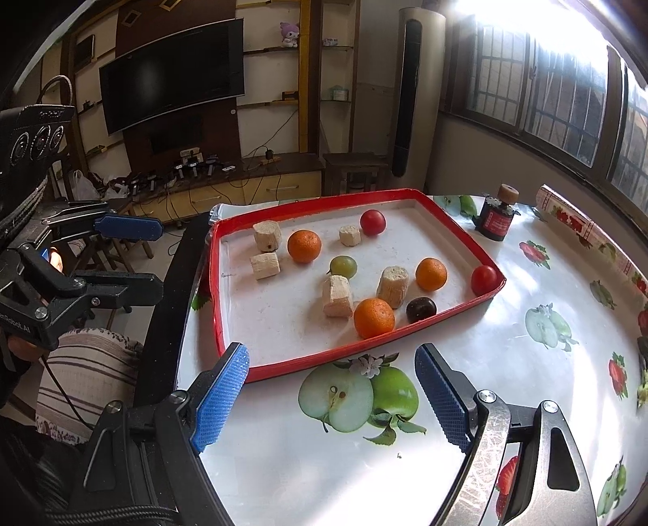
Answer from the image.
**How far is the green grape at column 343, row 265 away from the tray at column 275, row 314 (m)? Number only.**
0.082

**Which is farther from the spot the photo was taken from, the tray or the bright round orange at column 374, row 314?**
tray

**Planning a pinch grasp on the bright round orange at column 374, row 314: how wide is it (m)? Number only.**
0.034

